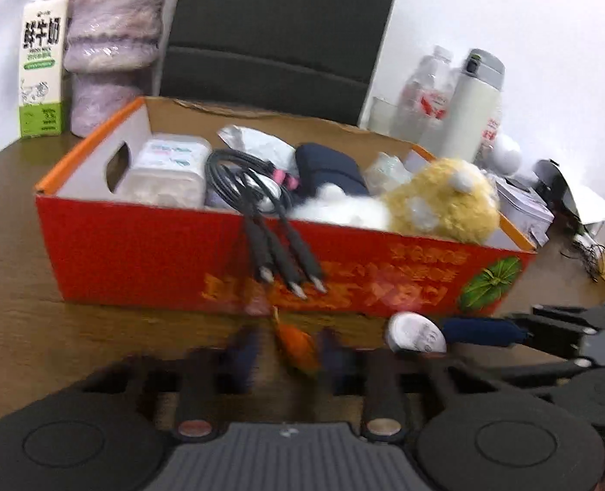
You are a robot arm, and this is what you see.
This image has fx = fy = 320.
Query: From this vantage point, how far off is pixel column 363, row 211? Answer in a sentence.
Result: The image puts pixel column 363, row 211 at a depth of 7.5 inches.
Query: Which is farther from the spot the photo was taken from, pixel column 149, row 346 or pixel column 496, row 270? Answer in a sentence.
Result: Checking pixel column 149, row 346 against pixel column 496, row 270, the farther from the camera turns out to be pixel column 496, row 270.
Query: Find the distance between pixel column 471, row 99 and pixel column 518, row 269. Answer in a sentence.
Result: The direct distance between pixel column 471, row 99 and pixel column 518, row 269 works out to 10.7 inches.
Query: Which one is closer up, pixel column 84, row 345 or pixel column 471, row 99? Answer in a sentence.
Result: Between pixel column 84, row 345 and pixel column 471, row 99, the one more in the foreground is pixel column 84, row 345.
Query: does pixel column 518, row 269 sit further than 5 inches away from the lens
Result: Yep
Query: distance camera pixel column 470, row 489
Answer in a sentence.
Result: By my estimate, pixel column 470, row 489 is 1.5 inches from the camera.
